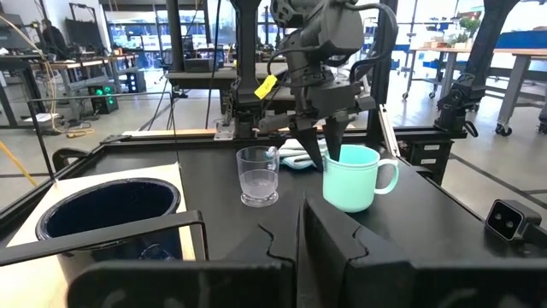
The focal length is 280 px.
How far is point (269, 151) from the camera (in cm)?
48.1
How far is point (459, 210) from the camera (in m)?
0.446
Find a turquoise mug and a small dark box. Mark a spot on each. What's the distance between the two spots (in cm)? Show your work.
Turquoise mug: at (352, 178), depth ≈ 41.0 cm
Small dark box: at (504, 217), depth ≈ 38.1 cm
Offset in the image plane ≈ 21.1 cm
Depth offset = 41.0 - 38.1 = 2.9 cm
Straight-line distance = sqrt(offset in the image plane^2 + depth offset^2) = sqrt(21.1^2 + 2.9^2) = 21.3 cm
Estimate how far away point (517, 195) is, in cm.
208.8
